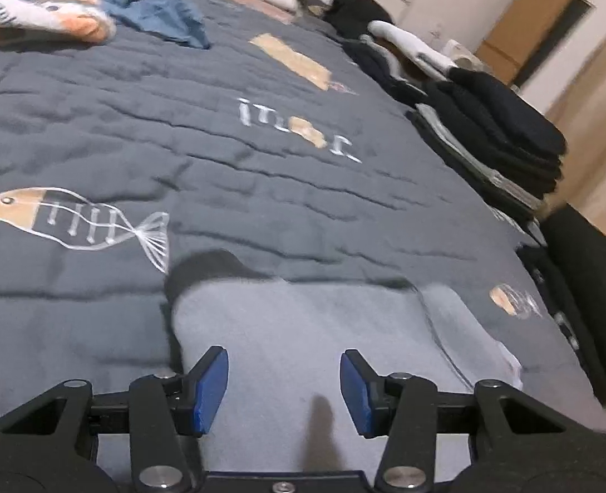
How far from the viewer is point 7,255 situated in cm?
19.0

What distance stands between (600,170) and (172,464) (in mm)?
1870

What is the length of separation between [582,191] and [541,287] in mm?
1150

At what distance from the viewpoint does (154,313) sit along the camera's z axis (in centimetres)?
22.8

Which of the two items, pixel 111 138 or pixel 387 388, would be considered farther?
pixel 111 138

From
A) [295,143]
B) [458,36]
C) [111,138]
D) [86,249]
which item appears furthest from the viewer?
[458,36]

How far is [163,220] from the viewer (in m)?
0.288

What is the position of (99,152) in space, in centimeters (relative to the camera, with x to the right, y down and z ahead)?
(-16.0, -7.5, 29.5)

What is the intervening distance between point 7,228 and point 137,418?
0.630 feet

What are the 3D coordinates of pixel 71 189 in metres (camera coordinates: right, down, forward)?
(-0.159, -0.040, 0.253)

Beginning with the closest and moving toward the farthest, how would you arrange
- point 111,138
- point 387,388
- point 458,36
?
point 387,388
point 111,138
point 458,36

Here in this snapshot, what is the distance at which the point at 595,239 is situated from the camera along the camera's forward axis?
23.59 inches

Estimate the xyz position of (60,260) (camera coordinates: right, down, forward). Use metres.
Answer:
(-0.140, 0.007, 0.212)

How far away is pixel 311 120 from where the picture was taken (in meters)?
0.612

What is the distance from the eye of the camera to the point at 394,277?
414 millimetres

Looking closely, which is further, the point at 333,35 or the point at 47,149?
the point at 333,35

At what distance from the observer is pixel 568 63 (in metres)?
1.591

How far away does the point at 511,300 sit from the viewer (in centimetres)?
54.1

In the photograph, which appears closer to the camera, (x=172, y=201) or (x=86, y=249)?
(x=86, y=249)

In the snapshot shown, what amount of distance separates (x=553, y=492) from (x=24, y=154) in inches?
12.99

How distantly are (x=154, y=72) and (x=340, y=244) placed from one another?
0.307m

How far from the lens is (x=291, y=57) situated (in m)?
0.875

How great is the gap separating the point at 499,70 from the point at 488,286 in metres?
1.828
